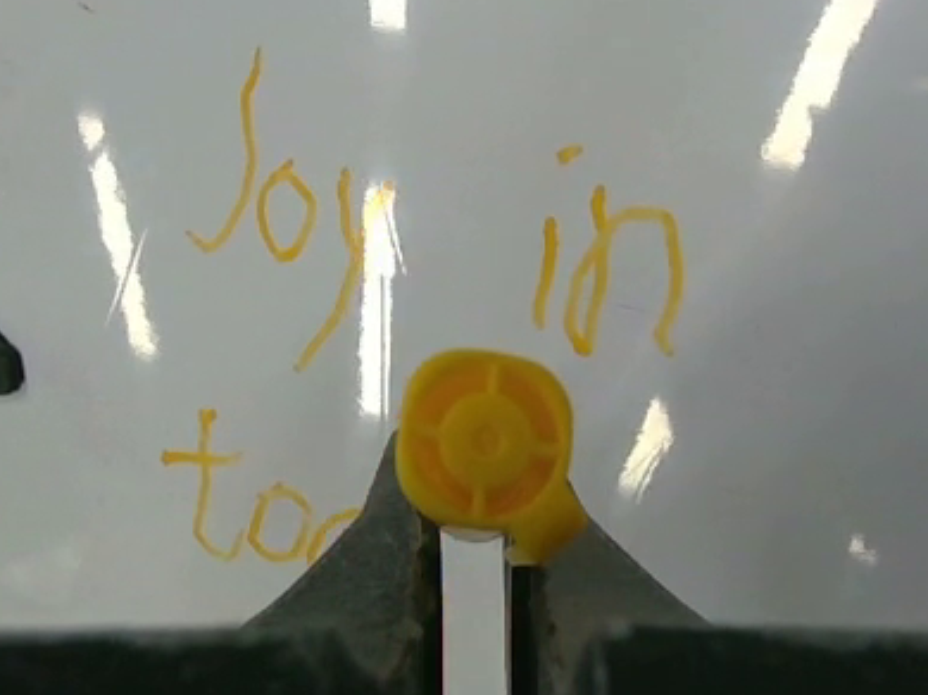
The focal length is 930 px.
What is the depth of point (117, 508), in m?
0.270
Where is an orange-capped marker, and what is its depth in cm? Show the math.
Location: (491, 443)
Edges: (401, 465), (571, 446)
Apparent span = √((571 - 401)² + (465 - 446)²) = 171 px
True span ≈ 1.4 cm
Distance = focal length × true span / apparent span = 930 × 1.4 / 171 = 7.6 cm
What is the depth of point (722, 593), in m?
0.205
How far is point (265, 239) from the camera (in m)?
0.233
